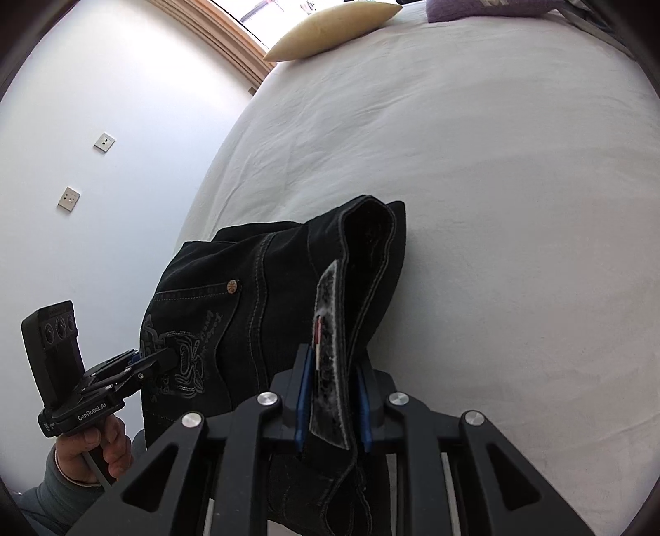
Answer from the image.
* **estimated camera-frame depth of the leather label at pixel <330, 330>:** 0.104 m
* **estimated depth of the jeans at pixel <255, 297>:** 0.166 m
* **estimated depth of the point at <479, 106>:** 0.171 m
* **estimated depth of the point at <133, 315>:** 0.834 m
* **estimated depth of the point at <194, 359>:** 0.182 m
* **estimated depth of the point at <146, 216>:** 0.908 m
